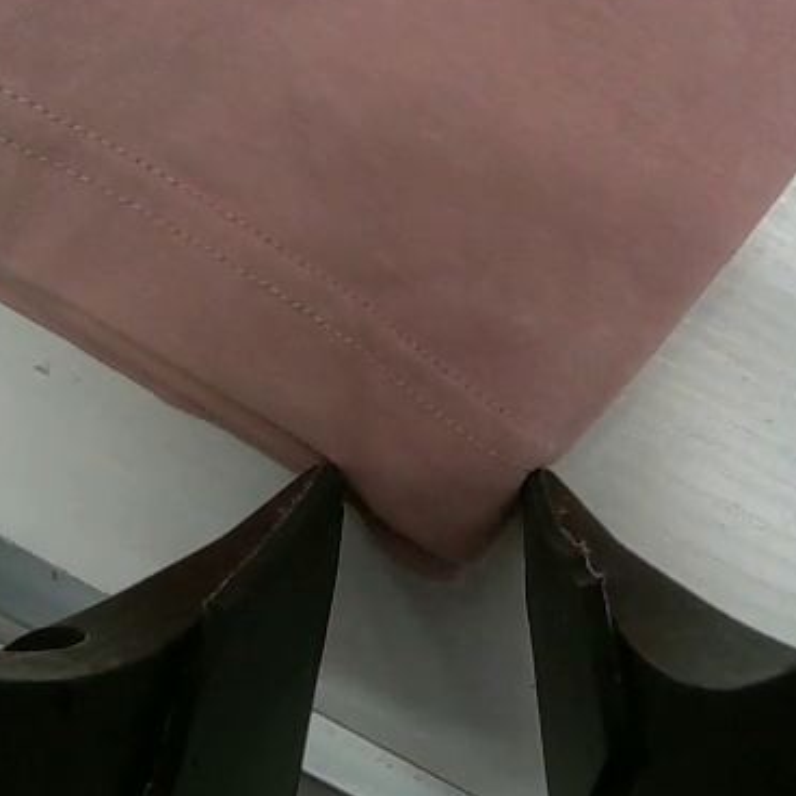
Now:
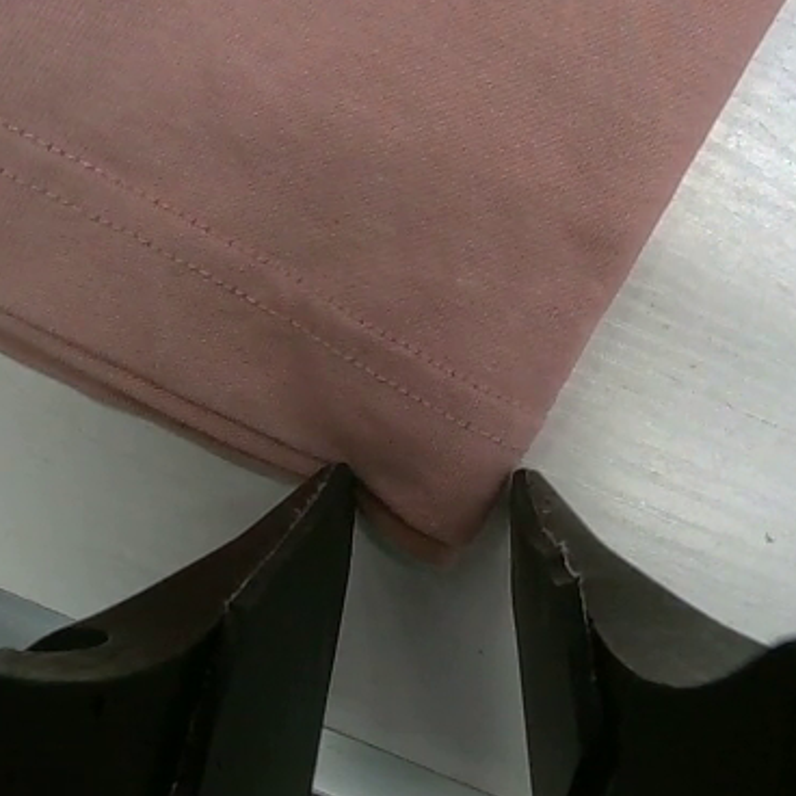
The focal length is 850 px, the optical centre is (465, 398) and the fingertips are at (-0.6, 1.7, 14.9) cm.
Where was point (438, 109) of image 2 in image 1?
[514, 145]
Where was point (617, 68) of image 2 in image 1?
[699, 114]
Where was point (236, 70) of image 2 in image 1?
[321, 97]
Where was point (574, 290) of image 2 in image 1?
[630, 334]
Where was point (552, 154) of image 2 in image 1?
[624, 197]
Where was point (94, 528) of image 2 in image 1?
[163, 529]
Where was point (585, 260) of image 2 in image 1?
[646, 305]
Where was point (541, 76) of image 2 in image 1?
[621, 118]
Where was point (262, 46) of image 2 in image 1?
[347, 76]
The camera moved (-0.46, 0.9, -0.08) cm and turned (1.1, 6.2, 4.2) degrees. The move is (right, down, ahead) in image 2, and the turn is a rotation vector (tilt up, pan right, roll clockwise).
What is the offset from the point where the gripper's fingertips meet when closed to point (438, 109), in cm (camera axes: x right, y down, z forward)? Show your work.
Match in image 1: (514, 145)
Lens distortion: small
Corrected for the turn = (514, 145) rotated by (-1.1, -6.2, -4.2) degrees = (404, 163)
Shift in y = 163 - 109 = 54 px
Pixels from centre = 163 - 398 = -235 px
Depth = (focal length · move down - pixels from centre · move ahead) / shift = (850 · 0.9 - (-235) · (-0.08)) / 54 = (765 - 18.8) / 54 = 746.2 / 54 = 13.8 cm
Right of the camera = (x - centre x) · depth / focal length = (438 - 465) · 13.8 / 850 = -0.4 cm
Down from the camera = (y - centre y) · depth / focal length = (109 - 398) · 13.8 / 850 = -4.7 cm
Offset = (right, down, depth) - fingertips = (-0.4, -4.7, 13.8) - (-0.6, 1.7, 14.9) = (0.2, -6.4, -1.1) cm
Is that point where the fingertips would close? no
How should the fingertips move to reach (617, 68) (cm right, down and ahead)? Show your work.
Match in image 1: (699, 114)
Lens distortion: small
Corrected for the turn = (699, 114) rotated by (-1.1, -6.2, -4.2) degrees = (581, 125)
Shift in y = 125 - 68 = 57 px
Pixels from centre = 125 - 398 = -273 px
Depth = (focal length · move down - pixels from centre · move ahead) / shift = (850 · 0.9 - (-273) · (-0.08)) / 57 = (765 - 21.84) / 57 = 743.16 / 57 = 13.0 cm
Right of the camera = (x - centre x) · depth / focal length = (617 - 465) · 13.0 / 850 = 2.3 cm
Down from the camera = (y - centre y) · depth / focal length = (68 - 398) · 13.0 / 850 = -5.0 cm
Offset = (right, down, depth) - fingertips = (2.3, -5.0, 13.0) - (-0.6, 1.7, 14.9) = (2.9, -6.7, -1.9) cm
Is that point where the fingertips would close? no
